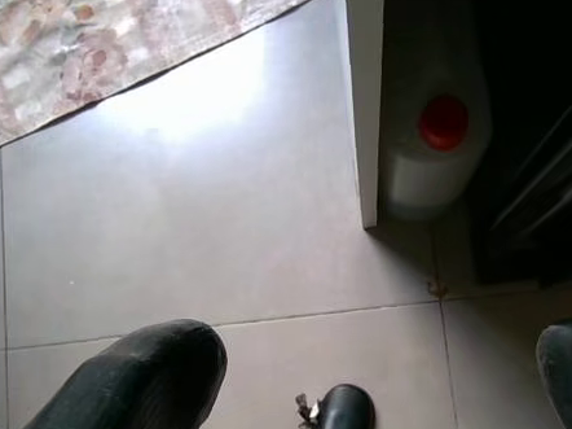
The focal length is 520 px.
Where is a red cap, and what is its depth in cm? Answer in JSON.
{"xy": [443, 121], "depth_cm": 45.9}
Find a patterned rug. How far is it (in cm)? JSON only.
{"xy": [26, 52], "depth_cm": 76.5}
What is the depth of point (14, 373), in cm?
71.6
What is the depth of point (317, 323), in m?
0.683
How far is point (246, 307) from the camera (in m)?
0.694
